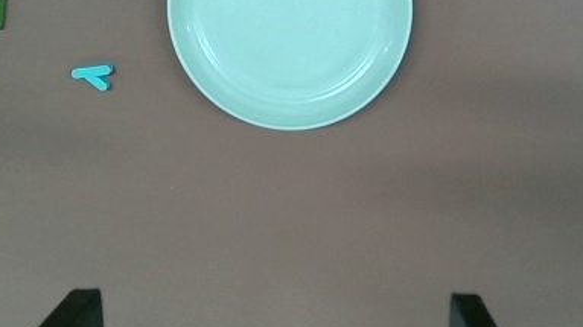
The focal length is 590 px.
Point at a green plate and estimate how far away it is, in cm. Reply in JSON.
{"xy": [289, 9], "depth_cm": 49.7}
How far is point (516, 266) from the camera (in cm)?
56.4
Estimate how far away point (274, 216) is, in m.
0.554
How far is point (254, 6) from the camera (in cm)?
49.6
